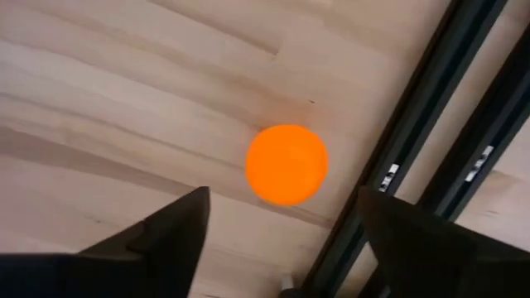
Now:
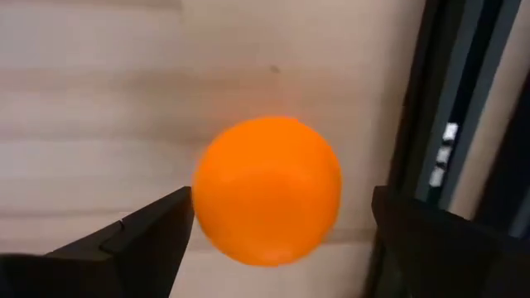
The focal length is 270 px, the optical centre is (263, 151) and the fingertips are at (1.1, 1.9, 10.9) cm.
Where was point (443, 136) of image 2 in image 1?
[388, 171]
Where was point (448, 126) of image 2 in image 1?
[393, 165]
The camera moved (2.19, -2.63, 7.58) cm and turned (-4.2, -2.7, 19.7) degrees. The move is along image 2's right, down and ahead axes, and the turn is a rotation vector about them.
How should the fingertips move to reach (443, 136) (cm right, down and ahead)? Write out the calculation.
Match in image 1: (388, 171)
Lens distortion: small
Corrected for the turn = (388, 171) rotated by (4.2, 2.7, -19.7) degrees = (400, 105)
Disparity in x = 400 - 443 = -43 px
Pixels from centre = 400 - 263 = 137 px
Depth = (focal length × move right - pixels from centre × move ahead) / disparity = (270 × 2.19 - 137 × 7.58) / (-43) = (591.3 - 1038.46) / (-43) = -447.16 / (-43) = 10.4 cm
Right of the camera = (x - centre x) × depth / focal length = (443 - 263) × 10.4 / 270 = 6.9 cm
Down from the camera = (y - centre y) × depth / focal length = (136 - 151) × 10.4 / 270 = -0.6 cm
Offset = (right, down, depth) - fingertips = (6.9, -0.6, 10.4) - (1.1, 1.9, 10.9) = (5.8, -2.5, -0.5) cm
If I closed now, would that point be between the fingertips? no
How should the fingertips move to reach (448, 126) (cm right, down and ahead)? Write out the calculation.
Match in image 1: (393, 165)
Lens distortion: small
Corrected for the turn = (393, 165) rotated by (4.2, 2.7, -19.7) degrees = (403, 98)
Disparity in x = 403 - 448 = -45 px
Pixels from centre = 403 - 263 = 140 px
Depth = (focal length × move right - pixels from centre × move ahead) / disparity = (270 × 2.19 - 140 × 7.58) / (-45) = (591.3 - 1061.2) / (-45) = -469.9 / (-45) = 10.4 cm
Right of the camera = (x - centre x) × depth / focal length = (448 - 263) × 10.4 / 270 = 7.1 cm
Down from the camera = (y - centre y) × depth / focal length = (126 - 151) × 10.4 / 270 = -1.0 cm
Offset = (right, down, depth) - fingertips = (7.1, -1.0, 10.4) - (1.1, 1.9, 10.9) = (6.0, -2.9, -0.5) cm
If I closed now, would that point be between the fingertips? no
